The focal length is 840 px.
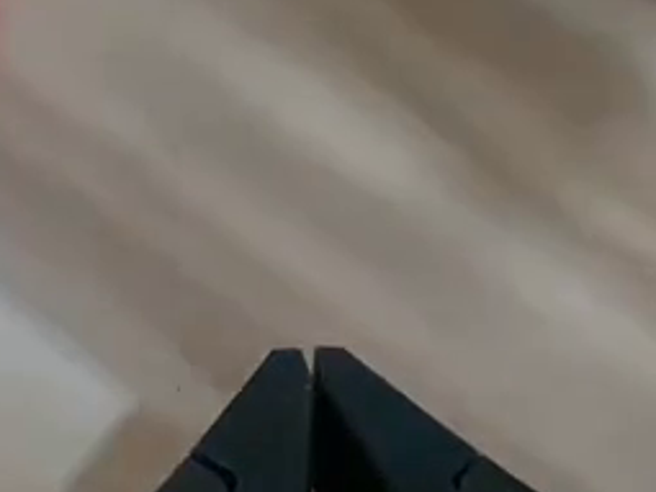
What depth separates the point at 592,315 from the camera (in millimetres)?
242

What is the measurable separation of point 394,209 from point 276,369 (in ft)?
0.476

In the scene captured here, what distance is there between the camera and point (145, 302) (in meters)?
0.222

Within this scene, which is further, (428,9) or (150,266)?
(428,9)

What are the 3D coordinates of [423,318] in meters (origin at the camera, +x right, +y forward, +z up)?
(0.025, 0.234, -0.020)

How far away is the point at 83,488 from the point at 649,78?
0.201 metres

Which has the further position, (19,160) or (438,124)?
(438,124)

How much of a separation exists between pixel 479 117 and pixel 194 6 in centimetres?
8.9

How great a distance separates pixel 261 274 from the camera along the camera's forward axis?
0.750 feet

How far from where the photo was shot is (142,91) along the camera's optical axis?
23.3cm

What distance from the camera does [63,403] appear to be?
213 millimetres

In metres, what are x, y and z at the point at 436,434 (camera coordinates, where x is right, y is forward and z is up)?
(0.010, 0.080, -0.018)

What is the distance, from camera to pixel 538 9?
0.259 m

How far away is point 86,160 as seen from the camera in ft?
0.743

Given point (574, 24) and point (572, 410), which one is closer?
point (572, 410)

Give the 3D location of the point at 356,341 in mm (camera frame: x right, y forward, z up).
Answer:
(7, 229, -26)

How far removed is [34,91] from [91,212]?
0.128ft

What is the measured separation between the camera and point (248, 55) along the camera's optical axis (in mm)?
241

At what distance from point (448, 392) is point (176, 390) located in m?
0.074

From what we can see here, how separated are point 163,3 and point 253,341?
4.00 inches

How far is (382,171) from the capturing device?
240 mm
